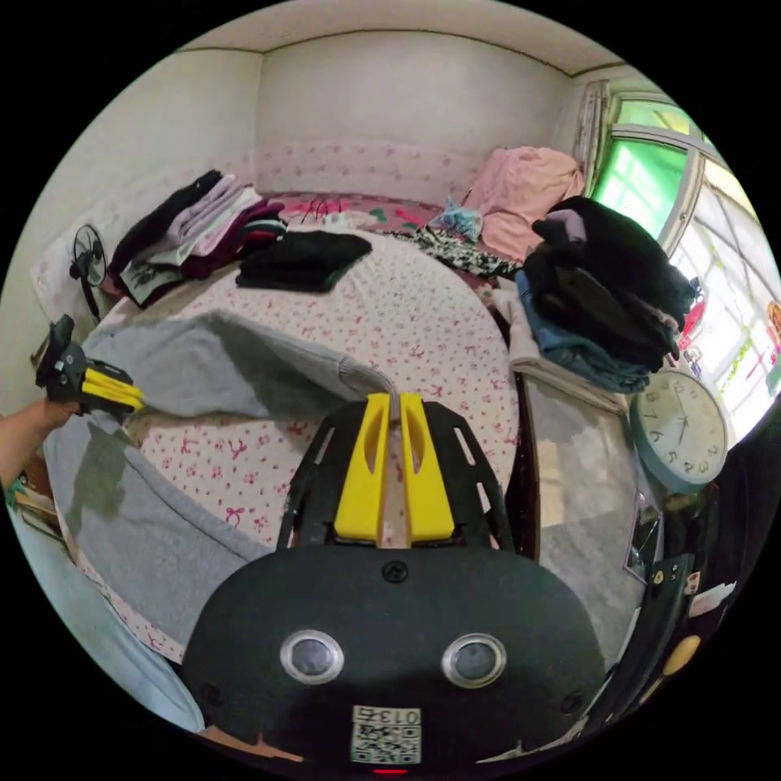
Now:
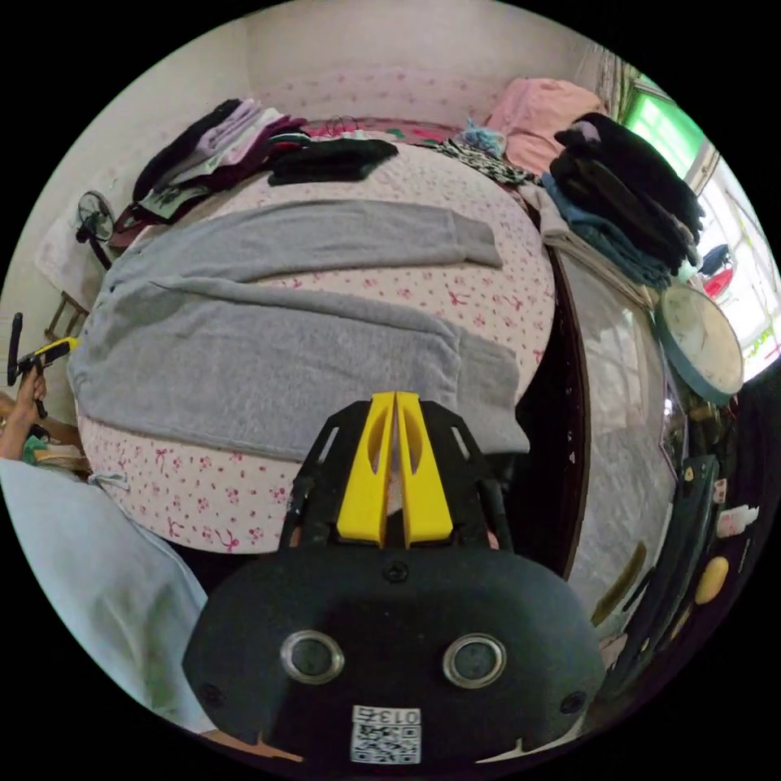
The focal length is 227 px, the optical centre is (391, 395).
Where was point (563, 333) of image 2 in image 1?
[522, 482]
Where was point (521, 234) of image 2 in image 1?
[487, 359]
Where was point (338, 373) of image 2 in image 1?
hidden
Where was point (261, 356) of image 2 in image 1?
[210, 526]
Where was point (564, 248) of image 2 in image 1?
[532, 374]
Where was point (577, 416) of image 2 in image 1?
hidden
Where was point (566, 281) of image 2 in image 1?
[531, 420]
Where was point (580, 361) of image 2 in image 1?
[535, 522]
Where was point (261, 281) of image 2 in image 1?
[211, 429]
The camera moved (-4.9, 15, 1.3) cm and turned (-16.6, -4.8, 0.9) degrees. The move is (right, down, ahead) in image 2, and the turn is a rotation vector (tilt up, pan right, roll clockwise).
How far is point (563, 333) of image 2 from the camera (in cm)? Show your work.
Same point in image 1: (522, 482)
Lens distortion: too large to triangulate
Depth ~ 31.6 cm
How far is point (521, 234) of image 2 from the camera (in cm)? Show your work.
Same point in image 1: (487, 359)
Lens distortion: too large to triangulate
Depth ~ 37.8 cm
